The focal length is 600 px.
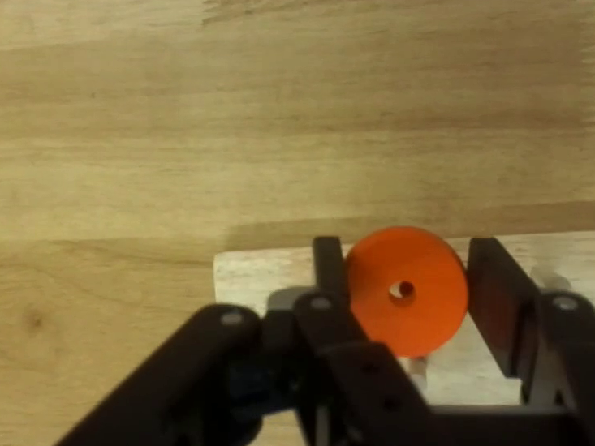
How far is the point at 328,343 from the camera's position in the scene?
108 mm

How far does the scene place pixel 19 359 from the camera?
240 mm

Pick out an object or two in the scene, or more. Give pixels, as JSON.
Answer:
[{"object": "orange ring", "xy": [409, 319]}]

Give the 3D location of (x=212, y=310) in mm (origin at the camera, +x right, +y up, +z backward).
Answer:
(-17, -17, -120)

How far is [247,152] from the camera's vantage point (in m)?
0.22

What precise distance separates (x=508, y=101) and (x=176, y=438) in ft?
0.52

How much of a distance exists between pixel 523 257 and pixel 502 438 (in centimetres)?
11.7

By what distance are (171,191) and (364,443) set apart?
16.0 centimetres

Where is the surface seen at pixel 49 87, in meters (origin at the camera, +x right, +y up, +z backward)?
(-0.098, 0.053, -0.233)

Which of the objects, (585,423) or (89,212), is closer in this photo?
(585,423)

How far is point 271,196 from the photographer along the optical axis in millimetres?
216

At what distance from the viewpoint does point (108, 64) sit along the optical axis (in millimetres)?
228

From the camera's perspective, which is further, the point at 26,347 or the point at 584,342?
the point at 26,347

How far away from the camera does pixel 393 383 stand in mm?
93

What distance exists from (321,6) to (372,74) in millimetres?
31

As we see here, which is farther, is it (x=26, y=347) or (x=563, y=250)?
(x=26, y=347)

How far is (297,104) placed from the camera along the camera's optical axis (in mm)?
213

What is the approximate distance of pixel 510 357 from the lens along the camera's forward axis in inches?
5.44
